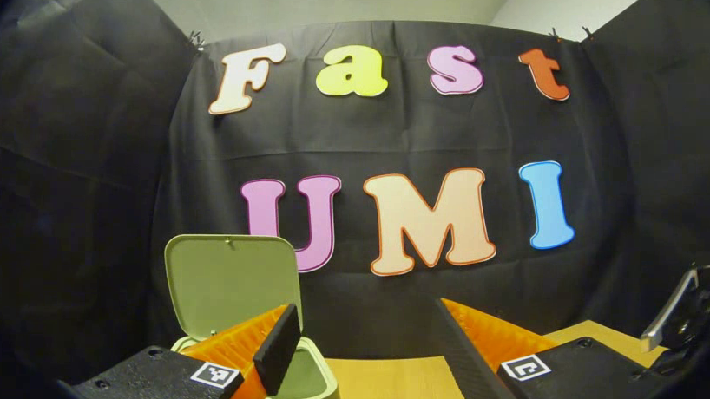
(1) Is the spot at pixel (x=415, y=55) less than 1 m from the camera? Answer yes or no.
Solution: Yes
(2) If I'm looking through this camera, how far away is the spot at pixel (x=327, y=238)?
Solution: It's 71 cm away.
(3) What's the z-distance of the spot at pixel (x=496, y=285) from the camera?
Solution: Depth: 64 cm.
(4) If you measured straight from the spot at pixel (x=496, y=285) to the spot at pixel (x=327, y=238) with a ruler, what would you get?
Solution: Estimated: 47 cm.
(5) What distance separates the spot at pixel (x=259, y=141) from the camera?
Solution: Its depth is about 77 cm.
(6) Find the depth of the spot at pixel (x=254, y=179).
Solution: 76 cm from the camera.
